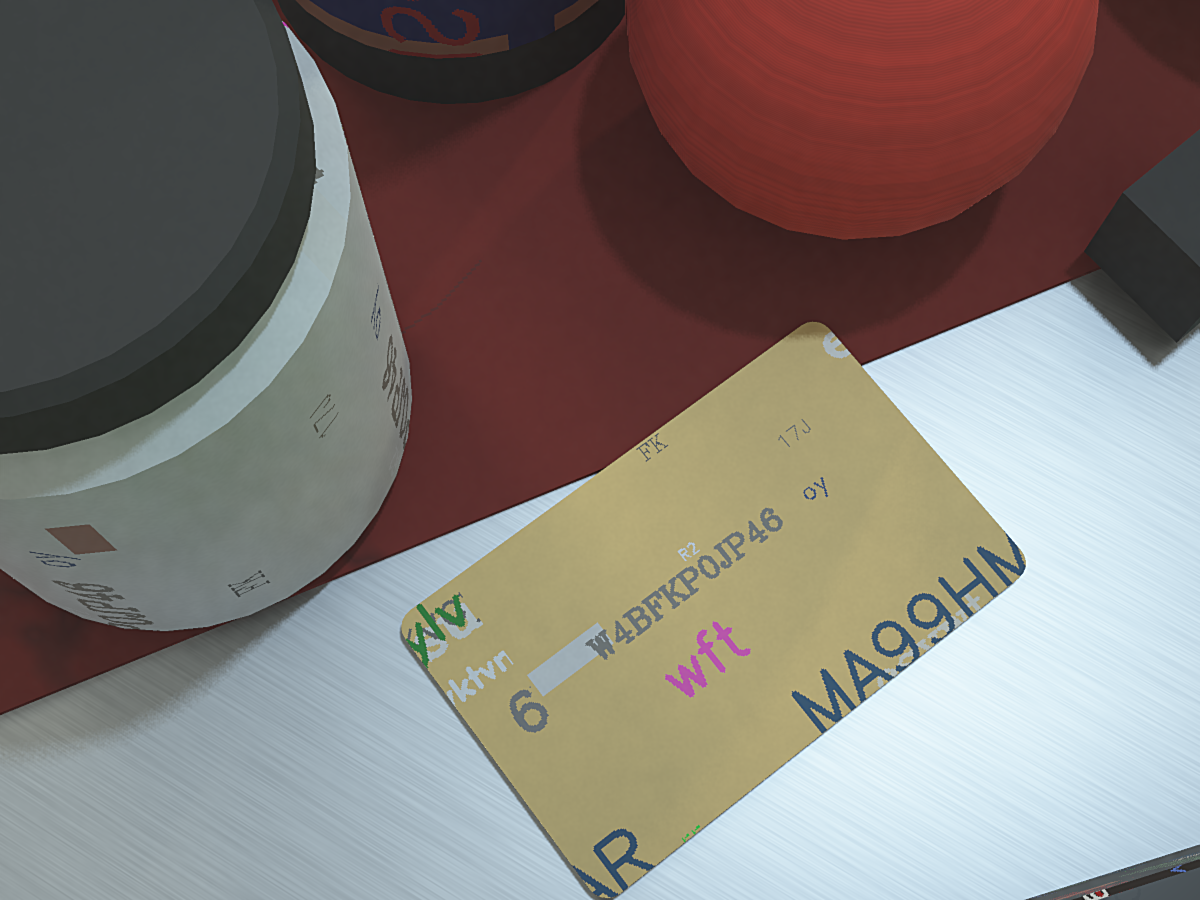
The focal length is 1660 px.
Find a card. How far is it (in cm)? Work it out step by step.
Location: (710, 605)
Opposite edges: (498, 765), (918, 433)
Size in pixels = sqrt((918 - 498)^2 + (765 - 433)^2) = 535 px
Physical size: about 8.6 cm
Distance from the camera = focal length * physical size / size in pixels = 1660 * 8.6 / 535 = 26.7 cm
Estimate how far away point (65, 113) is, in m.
0.178
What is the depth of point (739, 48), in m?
0.230
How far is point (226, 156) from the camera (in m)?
0.177
